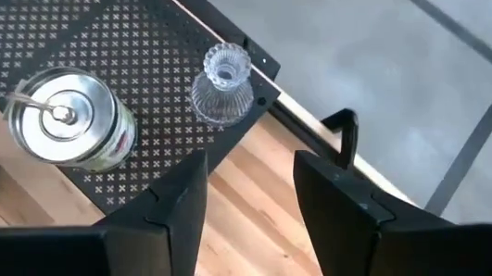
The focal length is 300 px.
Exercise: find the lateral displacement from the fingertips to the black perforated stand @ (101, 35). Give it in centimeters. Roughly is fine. Left 15cm
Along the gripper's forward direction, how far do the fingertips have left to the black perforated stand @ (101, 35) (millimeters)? 243mm
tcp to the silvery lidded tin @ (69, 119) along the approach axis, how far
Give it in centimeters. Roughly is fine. 11cm
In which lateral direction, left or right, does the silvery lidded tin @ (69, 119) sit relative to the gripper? Left
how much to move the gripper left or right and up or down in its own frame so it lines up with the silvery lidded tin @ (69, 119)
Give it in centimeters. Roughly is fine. Left 13cm, down 3cm
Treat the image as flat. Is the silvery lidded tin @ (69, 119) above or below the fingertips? Above
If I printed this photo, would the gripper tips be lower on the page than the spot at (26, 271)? No
